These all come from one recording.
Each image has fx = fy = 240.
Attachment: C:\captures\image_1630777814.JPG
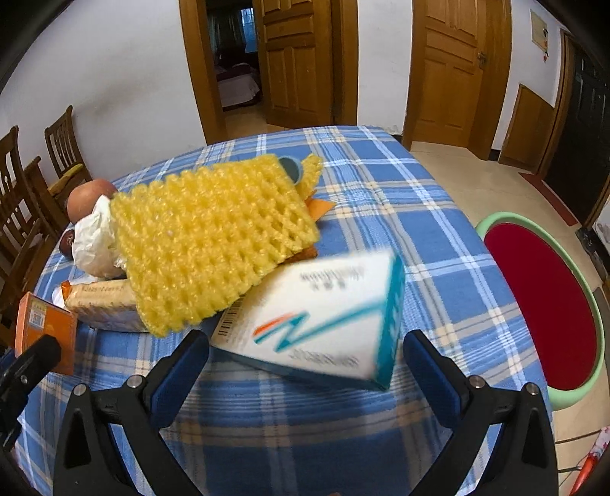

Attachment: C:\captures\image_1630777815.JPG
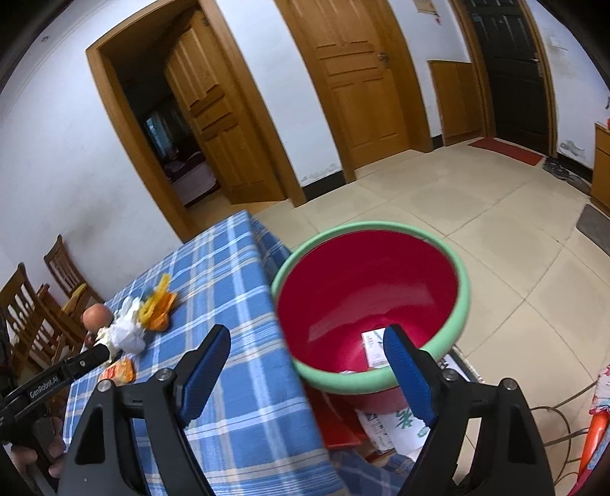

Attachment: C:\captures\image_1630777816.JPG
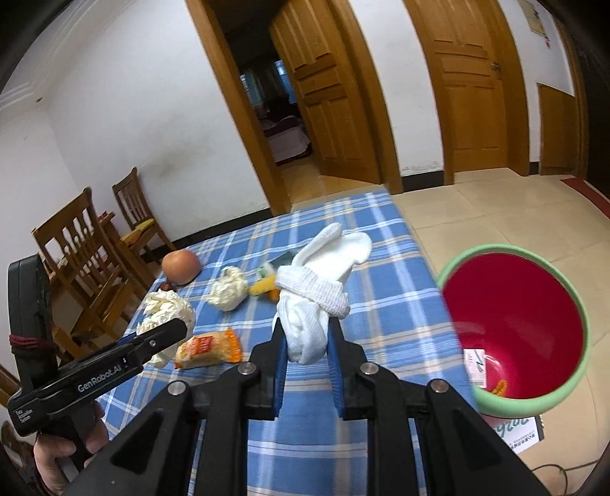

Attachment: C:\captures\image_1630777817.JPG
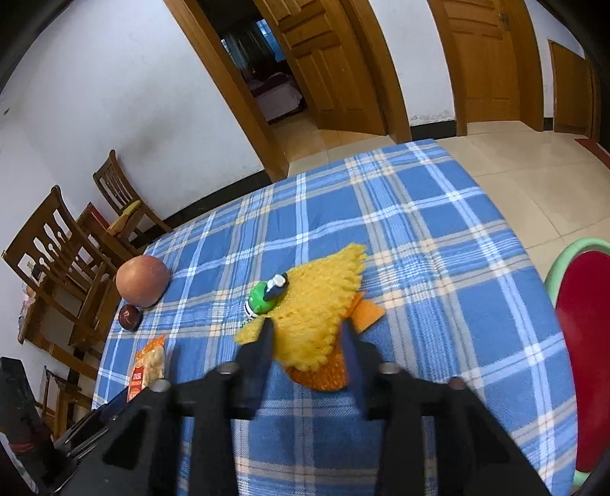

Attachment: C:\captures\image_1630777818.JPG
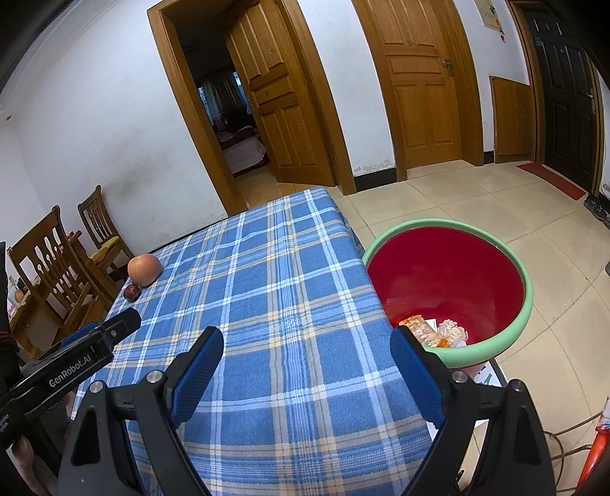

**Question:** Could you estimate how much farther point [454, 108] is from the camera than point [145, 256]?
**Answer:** 1037 mm

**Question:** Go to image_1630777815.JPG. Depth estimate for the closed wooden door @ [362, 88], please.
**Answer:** 1512 mm

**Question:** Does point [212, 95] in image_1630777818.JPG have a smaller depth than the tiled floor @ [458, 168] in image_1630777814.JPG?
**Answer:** Nope

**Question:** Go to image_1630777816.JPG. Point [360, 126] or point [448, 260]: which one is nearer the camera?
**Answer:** Point [448, 260]

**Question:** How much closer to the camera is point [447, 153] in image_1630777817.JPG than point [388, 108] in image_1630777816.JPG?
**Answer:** 960 mm

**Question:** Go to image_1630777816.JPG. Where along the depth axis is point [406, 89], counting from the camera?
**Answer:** 1070 mm

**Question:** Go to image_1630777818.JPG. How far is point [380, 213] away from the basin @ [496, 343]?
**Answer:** 1334 mm

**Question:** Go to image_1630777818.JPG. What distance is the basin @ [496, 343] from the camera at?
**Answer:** 158 mm

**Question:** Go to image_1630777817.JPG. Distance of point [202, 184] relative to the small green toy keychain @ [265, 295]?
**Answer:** 1658 mm

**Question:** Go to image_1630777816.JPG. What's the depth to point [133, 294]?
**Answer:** 1070 mm

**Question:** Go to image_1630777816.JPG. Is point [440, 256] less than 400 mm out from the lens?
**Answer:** Nope

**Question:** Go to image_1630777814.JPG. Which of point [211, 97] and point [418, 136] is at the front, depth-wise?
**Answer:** Point [211, 97]

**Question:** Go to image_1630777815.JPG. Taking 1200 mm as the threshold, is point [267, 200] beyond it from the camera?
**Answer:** Yep

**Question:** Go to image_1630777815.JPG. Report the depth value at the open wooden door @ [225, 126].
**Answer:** 1614 mm

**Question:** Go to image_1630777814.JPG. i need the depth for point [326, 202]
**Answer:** 163 mm

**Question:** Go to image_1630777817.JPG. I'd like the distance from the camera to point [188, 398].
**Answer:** 66 mm

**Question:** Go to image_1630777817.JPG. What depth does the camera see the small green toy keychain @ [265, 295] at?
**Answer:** 165 mm

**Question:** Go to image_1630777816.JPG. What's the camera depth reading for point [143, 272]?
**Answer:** 1311 mm

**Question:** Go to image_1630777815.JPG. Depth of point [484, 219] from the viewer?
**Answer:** 959 mm

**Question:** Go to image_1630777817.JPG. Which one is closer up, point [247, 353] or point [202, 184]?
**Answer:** Point [247, 353]

